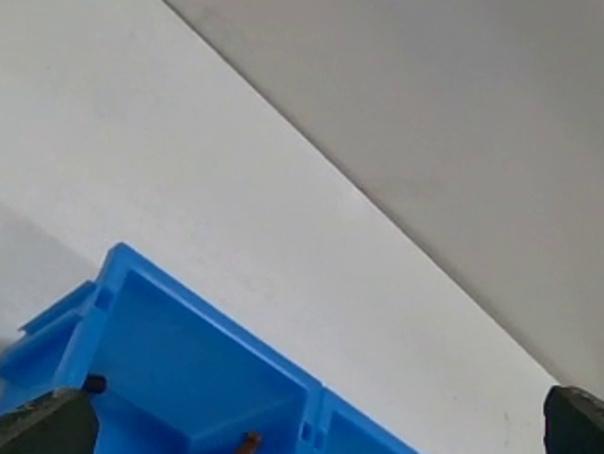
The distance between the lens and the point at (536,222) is 78.9 cm.
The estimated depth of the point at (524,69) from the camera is 67.6 cm.
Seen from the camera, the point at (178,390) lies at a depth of 46.4 cm.
